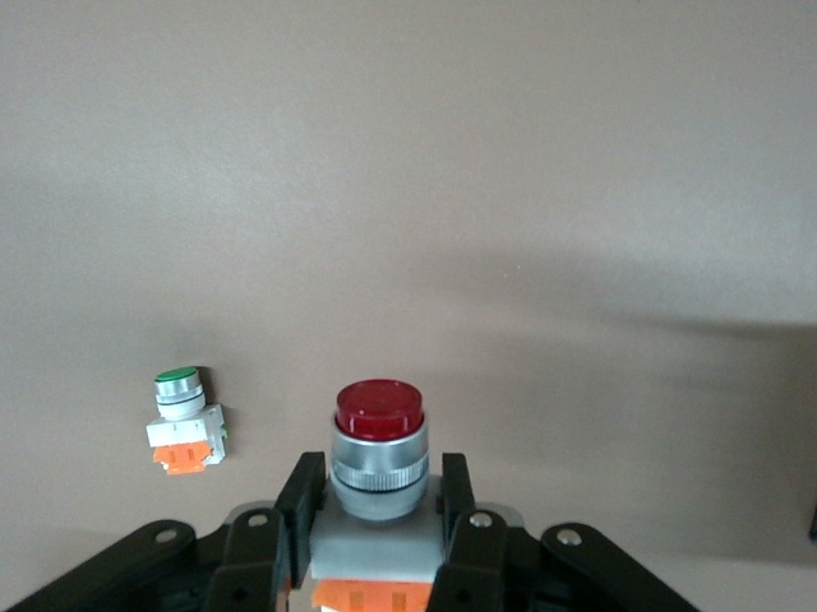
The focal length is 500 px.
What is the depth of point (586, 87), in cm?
29.8
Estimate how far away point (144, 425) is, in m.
0.334
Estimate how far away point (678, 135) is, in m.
0.302
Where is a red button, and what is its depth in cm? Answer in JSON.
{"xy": [379, 411], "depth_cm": 13.1}
